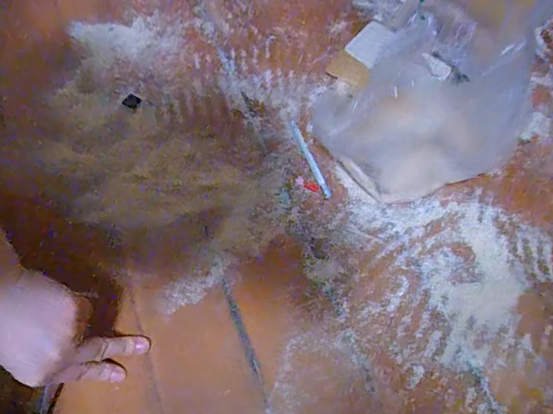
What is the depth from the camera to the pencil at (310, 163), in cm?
45.3
